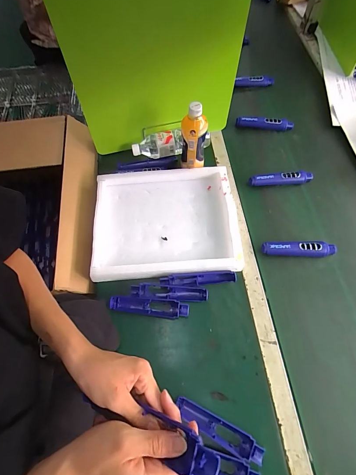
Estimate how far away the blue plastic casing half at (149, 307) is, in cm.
63.1
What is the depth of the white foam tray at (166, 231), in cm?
71.4
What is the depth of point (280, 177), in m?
0.750
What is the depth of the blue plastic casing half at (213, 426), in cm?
52.0
